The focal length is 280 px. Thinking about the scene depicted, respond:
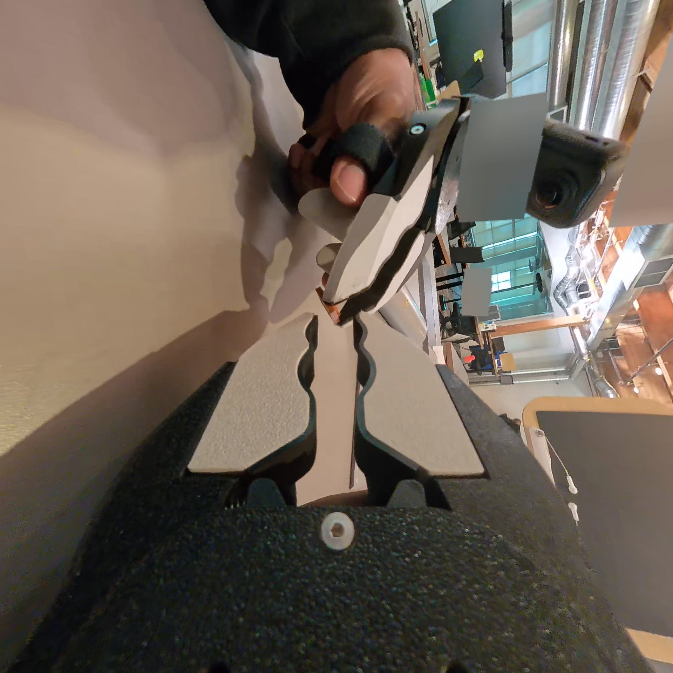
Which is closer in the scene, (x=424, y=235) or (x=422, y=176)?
(x=422, y=176)

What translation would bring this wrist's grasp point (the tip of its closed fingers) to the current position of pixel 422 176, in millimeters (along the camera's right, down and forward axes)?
(45, -73, 1)

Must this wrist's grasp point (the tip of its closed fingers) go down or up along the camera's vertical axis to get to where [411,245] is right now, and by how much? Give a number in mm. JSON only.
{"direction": "up", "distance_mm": 47}

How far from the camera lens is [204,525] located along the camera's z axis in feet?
0.164

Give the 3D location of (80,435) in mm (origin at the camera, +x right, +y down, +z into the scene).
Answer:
(-83, 32, 91)

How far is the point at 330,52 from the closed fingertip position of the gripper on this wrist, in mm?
167

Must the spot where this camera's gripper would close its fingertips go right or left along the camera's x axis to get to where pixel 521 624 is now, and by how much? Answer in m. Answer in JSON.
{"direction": "right", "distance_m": 0.027}

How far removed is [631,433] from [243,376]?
66.5cm

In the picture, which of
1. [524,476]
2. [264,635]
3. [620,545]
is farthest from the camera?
[620,545]

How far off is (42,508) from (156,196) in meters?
0.121

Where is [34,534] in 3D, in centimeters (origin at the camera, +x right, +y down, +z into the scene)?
(-8.5, 5.5, 7.9)

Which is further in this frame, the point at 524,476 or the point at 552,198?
the point at 552,198

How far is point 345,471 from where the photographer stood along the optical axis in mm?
226

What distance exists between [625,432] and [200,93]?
0.710 m

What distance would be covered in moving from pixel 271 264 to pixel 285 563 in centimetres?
17.0

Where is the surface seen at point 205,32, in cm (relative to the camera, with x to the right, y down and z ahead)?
(-7.9, -18.3, 17.0)

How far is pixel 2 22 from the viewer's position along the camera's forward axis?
0.091 meters

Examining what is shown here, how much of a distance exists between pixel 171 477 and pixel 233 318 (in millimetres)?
102

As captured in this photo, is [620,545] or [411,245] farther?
[620,545]

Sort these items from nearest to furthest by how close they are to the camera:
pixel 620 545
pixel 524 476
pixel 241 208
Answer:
pixel 524 476 → pixel 241 208 → pixel 620 545

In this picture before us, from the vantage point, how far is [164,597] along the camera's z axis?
42 millimetres

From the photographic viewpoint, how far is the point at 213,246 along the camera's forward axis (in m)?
0.150

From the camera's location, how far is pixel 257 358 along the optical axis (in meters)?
0.096

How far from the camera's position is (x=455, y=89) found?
9.284 ft

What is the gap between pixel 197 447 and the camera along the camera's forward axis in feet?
0.220

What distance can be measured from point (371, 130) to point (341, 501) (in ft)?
0.781

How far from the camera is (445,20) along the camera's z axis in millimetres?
4330
